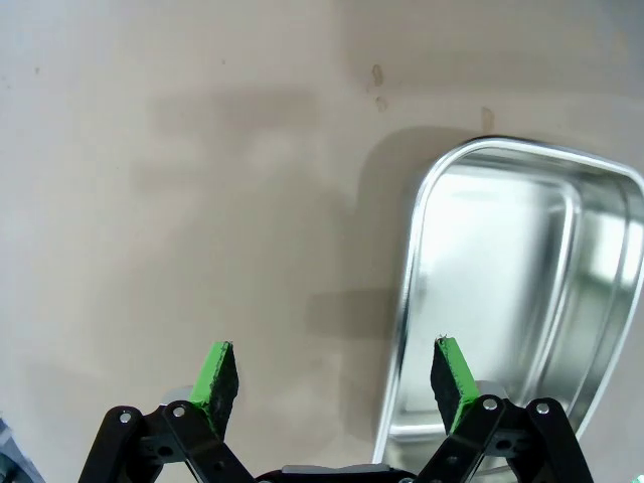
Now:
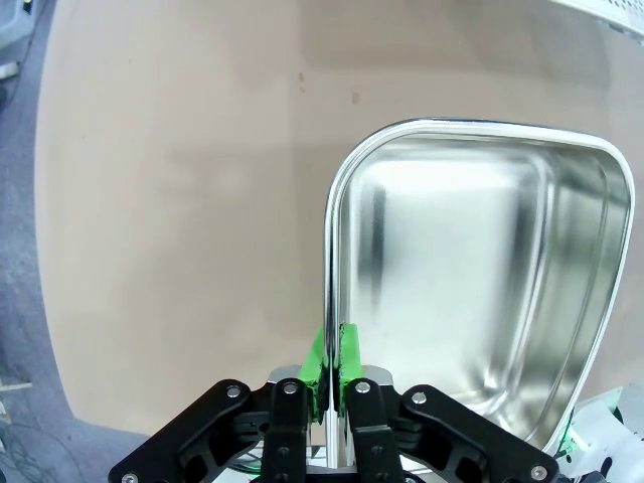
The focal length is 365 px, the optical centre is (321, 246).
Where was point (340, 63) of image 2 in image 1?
[457, 47]
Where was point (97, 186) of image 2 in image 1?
[24, 299]
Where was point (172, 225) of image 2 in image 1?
[151, 370]
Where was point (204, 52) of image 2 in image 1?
[164, 33]
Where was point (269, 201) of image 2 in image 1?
[322, 335]
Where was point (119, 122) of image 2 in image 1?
[31, 189]
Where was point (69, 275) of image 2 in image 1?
[29, 409]
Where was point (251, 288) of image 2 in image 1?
[296, 453]
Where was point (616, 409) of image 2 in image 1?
out of view
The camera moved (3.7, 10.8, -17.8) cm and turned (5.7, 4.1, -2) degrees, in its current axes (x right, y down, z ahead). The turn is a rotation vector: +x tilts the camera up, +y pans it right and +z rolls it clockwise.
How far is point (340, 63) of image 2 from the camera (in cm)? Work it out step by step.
Same point in image 1: (457, 47)
Lens distortion: too large to triangulate
Depth by eye ≈ 33.9 cm
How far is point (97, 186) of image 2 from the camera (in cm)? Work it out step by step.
Same point in image 1: (24, 299)
Lens distortion: too large to triangulate
Depth by eye ≈ 33.8 cm
